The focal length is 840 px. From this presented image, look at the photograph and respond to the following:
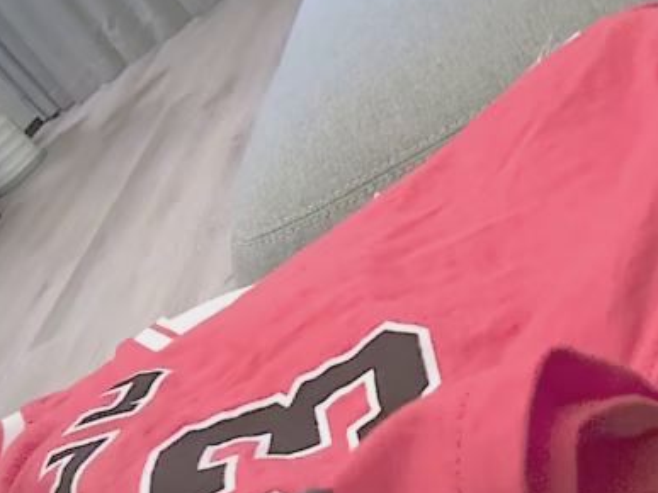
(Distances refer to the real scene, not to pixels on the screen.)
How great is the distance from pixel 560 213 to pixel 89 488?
148 millimetres

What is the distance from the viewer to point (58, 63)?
398.1cm

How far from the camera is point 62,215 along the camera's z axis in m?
2.58

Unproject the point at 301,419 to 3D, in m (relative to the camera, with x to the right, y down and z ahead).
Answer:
(-0.008, 0.044, 0.217)

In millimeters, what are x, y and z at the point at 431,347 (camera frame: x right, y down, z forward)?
(24, 24, 206)

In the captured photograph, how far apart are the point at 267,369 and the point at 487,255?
70mm

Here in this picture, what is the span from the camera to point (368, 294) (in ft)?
0.80

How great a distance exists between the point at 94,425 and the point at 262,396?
5.3 cm

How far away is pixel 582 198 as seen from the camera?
24.1 centimetres

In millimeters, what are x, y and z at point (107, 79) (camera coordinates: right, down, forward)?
(-891, -662, 3982)

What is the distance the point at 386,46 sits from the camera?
56.9 centimetres

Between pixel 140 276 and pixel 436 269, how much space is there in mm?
1592

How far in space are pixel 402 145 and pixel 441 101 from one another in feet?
0.11

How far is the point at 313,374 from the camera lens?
228 millimetres

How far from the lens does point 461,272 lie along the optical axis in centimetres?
23.8

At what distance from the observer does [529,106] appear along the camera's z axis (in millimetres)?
294

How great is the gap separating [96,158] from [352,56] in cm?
242.1

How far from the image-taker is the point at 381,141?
0.52 metres
